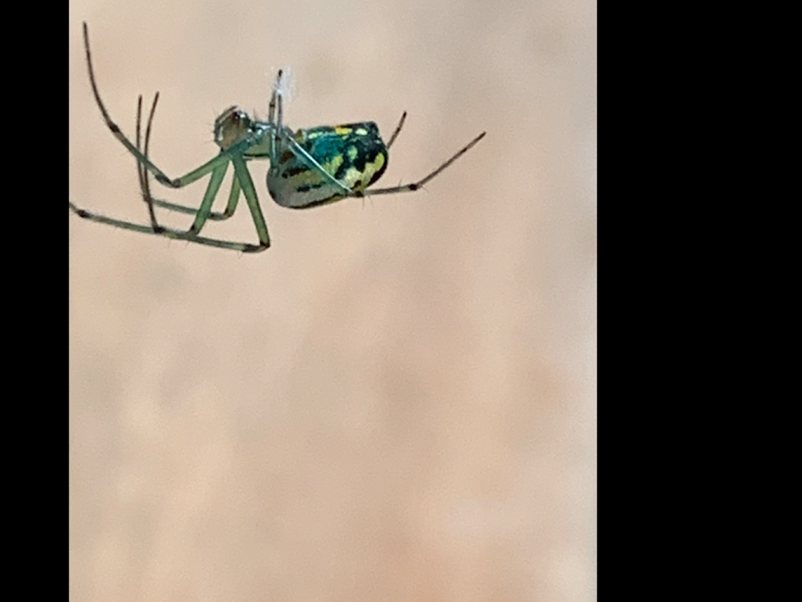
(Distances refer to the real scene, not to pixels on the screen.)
distance between the point at column 308, row 141 and the point at column 125, row 19:
25 mm
z offset the point at column 130, row 28 from the spider at column 289, row 165:
21 mm
larger camera distance the point at column 359, row 139 or the point at column 125, row 19:
The point at column 125, row 19
3D distance between the spider at column 289, row 165 and the point at column 130, row 28:
25 mm
the point at column 308, row 141 depth (from camera):
48 mm
